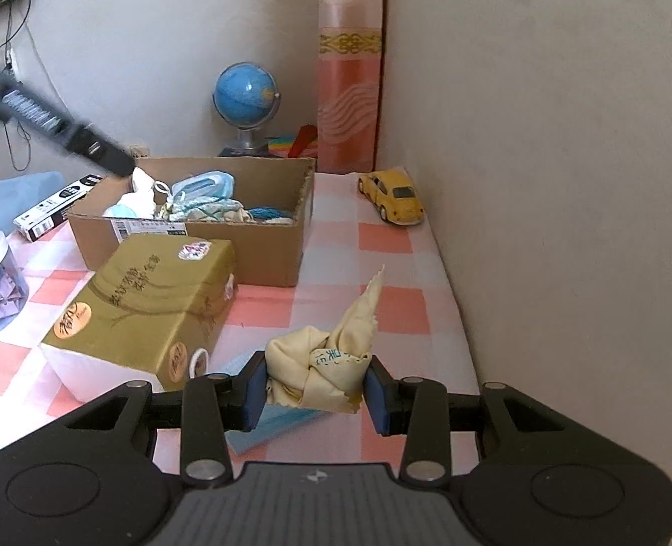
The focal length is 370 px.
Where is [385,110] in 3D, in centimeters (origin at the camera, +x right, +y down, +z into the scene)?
(11.4, -36.4, 78.2)

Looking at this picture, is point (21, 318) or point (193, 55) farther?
point (193, 55)

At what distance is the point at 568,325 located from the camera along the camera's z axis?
0.159 metres

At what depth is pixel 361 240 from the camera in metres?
0.388

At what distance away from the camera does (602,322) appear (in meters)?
0.132

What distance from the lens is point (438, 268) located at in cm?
35.3

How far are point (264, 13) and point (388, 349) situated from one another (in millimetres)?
1206

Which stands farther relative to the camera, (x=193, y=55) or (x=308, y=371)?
(x=193, y=55)

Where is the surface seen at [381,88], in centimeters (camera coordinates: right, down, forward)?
(11.4, -44.1, 81.8)

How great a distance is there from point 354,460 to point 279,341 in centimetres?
10.6

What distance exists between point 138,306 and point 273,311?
0.377 feet

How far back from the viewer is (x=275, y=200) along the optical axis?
16.03 inches

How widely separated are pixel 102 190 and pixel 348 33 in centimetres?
65.3

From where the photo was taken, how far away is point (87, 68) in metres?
1.041

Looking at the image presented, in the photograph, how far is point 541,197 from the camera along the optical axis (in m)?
0.189

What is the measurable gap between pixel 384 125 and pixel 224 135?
28.33 inches

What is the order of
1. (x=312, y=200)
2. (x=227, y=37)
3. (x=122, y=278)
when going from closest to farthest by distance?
(x=122, y=278), (x=312, y=200), (x=227, y=37)

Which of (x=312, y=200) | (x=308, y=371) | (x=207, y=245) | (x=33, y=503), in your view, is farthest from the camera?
(x=312, y=200)

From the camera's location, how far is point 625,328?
0.384 feet

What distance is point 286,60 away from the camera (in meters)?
1.113

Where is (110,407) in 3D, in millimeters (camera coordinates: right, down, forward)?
(-53, 32, 73)

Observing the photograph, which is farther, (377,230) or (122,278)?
(377,230)

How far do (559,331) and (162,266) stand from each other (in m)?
0.249
